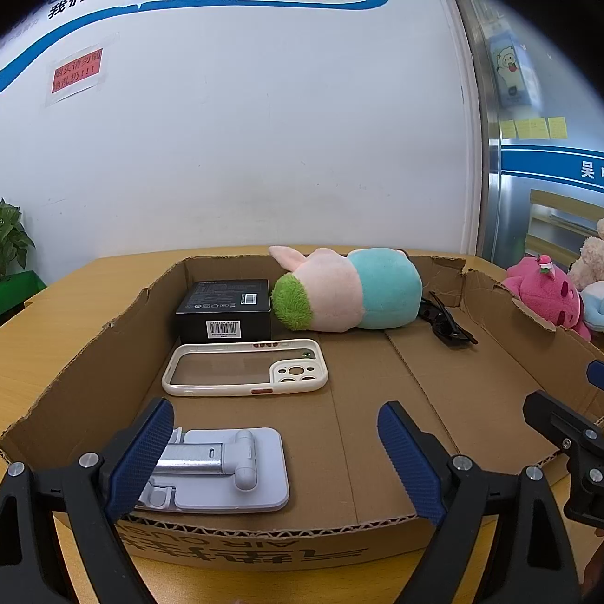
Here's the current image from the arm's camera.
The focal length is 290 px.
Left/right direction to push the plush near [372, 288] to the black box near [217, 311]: left.
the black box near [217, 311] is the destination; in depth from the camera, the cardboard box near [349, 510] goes farther
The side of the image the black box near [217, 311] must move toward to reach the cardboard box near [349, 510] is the right.
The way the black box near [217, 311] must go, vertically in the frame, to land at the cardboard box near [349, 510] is down.
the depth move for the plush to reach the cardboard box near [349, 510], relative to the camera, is closer
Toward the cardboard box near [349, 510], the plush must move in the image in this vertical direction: down.
